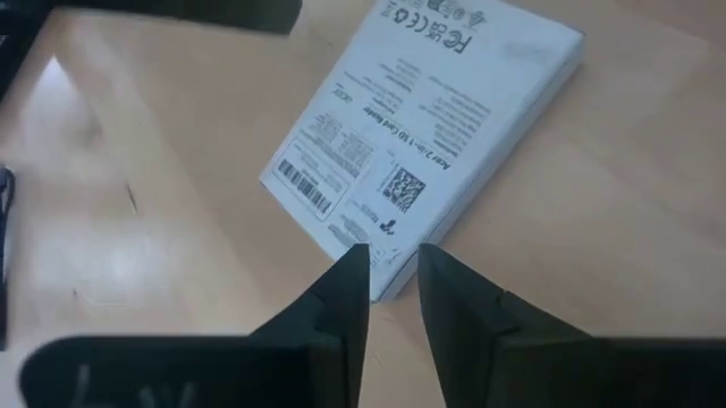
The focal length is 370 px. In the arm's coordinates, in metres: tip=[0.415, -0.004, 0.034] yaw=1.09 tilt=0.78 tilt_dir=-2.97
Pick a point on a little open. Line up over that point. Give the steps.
Little open: pixel (393, 266)
Spot straight below the gripper: (441, 271)
Gap right in the image ~ -0.012 m
Gap up in the image ~ 0.002 m
Image right, in the arm's axes = (cos(yaw), sin(yaw)) = (cos(1.09), sin(1.09)) = (0.462, 0.887)
Image up, in the arm's axes = (-sin(yaw), cos(yaw)) = (-0.887, 0.462)
Move = gap right * image right + gap up * image up = -0.012 * (0.462, 0.887) + 0.002 * (-0.887, 0.462) = (-0.007, -0.010) m
Target = tip + move = (0.415, -0.004) + (-0.007, -0.010) = (0.408, -0.014) m
Distance to move = sqrt((-0.007)**2 + (-0.010)**2) = 0.012 m
Already lined up (within 0.02 m)? 0.012 < 0.02, so yes
